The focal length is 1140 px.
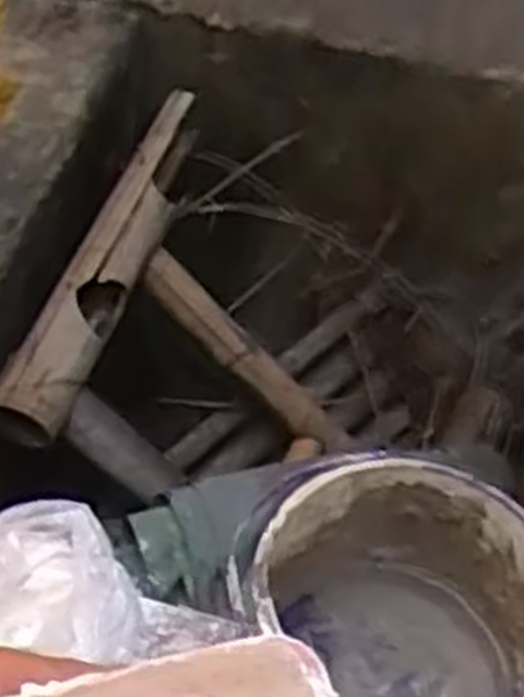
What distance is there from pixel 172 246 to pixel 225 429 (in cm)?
25.1

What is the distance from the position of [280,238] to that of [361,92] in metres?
0.224

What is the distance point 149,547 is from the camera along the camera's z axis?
1.175 m

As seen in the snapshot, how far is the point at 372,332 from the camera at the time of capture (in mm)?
1673

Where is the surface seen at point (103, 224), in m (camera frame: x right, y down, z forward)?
(-0.177, -0.137, 1.270)

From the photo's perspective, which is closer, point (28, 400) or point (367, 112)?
point (28, 400)

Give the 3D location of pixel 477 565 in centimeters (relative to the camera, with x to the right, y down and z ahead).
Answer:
(14.6, 14.9, 79.9)

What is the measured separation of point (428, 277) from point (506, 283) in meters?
0.182

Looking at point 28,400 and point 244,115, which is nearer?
point 28,400

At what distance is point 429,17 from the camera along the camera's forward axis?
1.381 meters

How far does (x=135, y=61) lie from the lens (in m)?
1.474

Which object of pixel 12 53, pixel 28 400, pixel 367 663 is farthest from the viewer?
pixel 12 53

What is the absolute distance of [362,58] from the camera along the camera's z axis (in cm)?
142.2

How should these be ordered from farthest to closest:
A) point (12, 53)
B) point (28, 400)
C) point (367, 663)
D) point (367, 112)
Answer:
point (367, 112)
point (12, 53)
point (28, 400)
point (367, 663)

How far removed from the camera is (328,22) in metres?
1.397

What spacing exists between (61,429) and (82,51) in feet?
1.412

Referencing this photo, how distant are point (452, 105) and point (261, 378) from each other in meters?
0.403

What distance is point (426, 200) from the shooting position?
151.2 cm

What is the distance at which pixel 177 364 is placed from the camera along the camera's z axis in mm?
1413

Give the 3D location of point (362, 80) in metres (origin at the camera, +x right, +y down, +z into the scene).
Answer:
(0.120, -0.326, 1.437)

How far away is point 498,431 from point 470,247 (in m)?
0.396

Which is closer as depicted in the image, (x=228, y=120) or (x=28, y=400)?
(x=28, y=400)

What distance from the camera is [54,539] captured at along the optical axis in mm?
874
